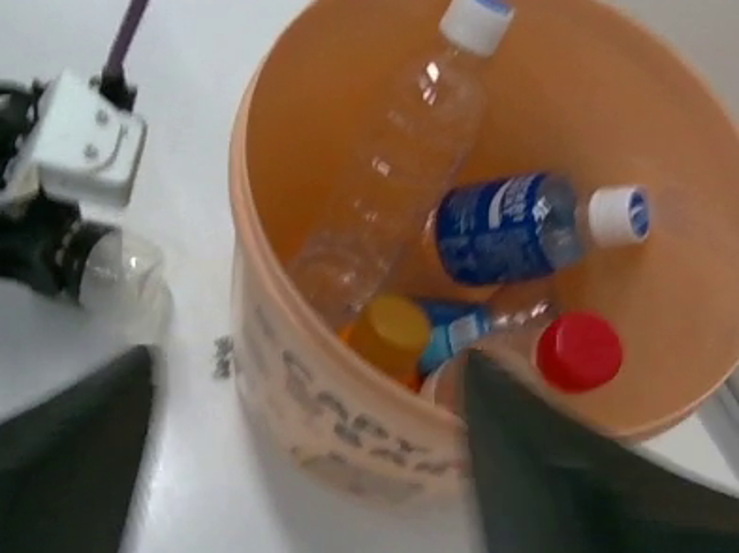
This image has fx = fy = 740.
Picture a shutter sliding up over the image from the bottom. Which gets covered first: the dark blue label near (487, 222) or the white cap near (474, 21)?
The dark blue label
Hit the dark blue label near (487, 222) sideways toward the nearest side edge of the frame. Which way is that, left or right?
Right
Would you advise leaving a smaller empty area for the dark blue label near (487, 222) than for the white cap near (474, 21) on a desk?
No
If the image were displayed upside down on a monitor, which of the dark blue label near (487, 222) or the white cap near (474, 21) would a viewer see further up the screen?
The dark blue label
